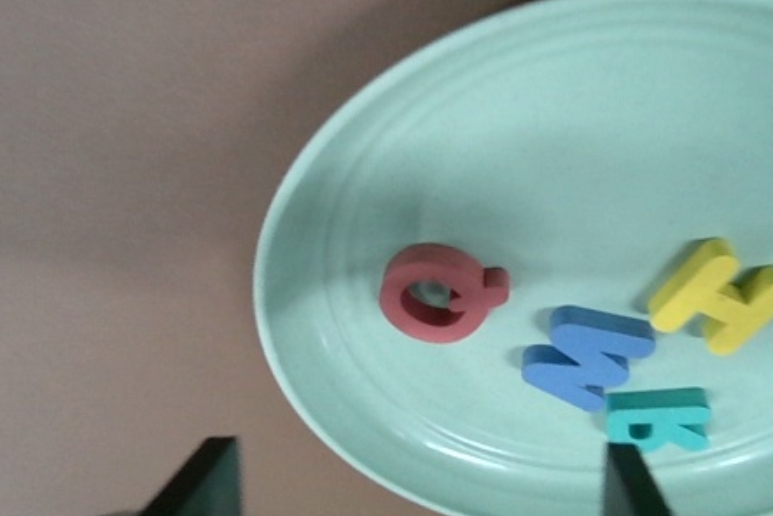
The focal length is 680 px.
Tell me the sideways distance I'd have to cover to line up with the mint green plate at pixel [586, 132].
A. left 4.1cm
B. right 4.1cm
B.
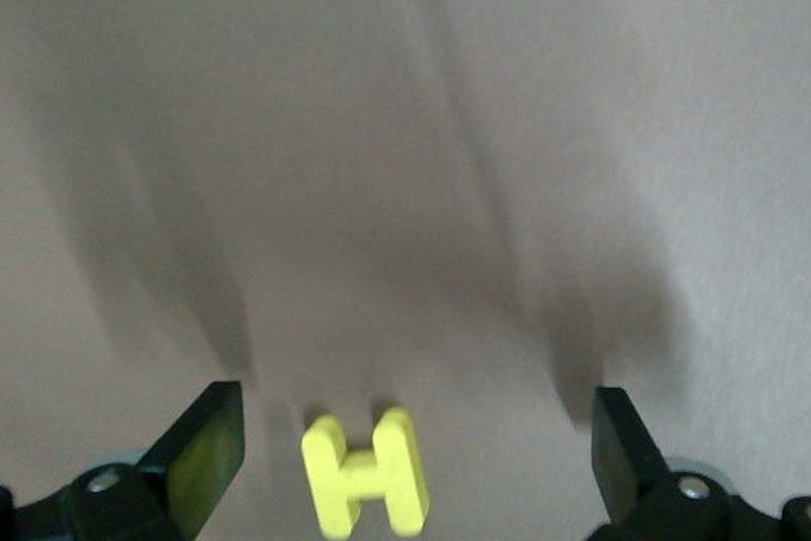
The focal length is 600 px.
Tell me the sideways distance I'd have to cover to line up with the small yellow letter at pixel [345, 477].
Left 1.9cm.
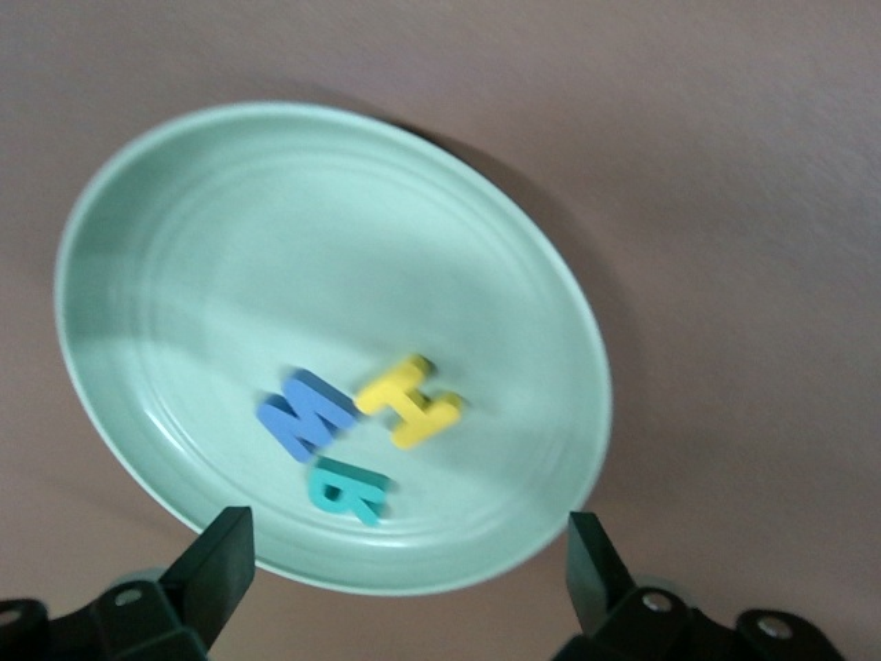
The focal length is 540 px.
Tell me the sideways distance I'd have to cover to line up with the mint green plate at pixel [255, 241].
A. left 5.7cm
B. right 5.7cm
A.
